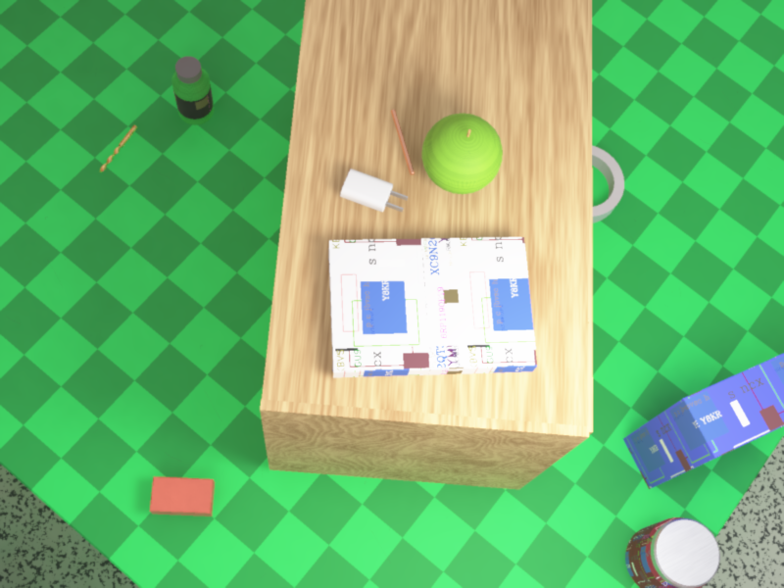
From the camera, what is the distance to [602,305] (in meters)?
1.273

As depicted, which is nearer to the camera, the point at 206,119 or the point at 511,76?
the point at 511,76

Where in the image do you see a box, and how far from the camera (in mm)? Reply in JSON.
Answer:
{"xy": [710, 422], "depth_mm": 1019}

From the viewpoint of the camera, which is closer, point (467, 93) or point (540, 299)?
point (540, 299)

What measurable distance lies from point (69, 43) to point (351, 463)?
674 mm

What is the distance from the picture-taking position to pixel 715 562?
3.543ft

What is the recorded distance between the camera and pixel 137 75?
52.13 inches

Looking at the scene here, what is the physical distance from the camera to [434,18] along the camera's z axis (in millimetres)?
1034

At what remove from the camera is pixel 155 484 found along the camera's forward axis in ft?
3.693

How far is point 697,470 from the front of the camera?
1213 mm

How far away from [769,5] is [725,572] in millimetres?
967

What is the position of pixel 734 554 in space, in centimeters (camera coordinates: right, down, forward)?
(60.7, 46.1, 181.2)

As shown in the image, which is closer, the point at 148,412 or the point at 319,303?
the point at 319,303

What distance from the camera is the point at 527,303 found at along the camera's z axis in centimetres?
91.9

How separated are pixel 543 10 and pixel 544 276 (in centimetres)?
29.2

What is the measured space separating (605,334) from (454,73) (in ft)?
1.365

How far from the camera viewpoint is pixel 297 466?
114.0 cm

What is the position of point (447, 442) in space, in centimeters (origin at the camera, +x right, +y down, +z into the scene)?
(5.2, 14.0, 96.3)
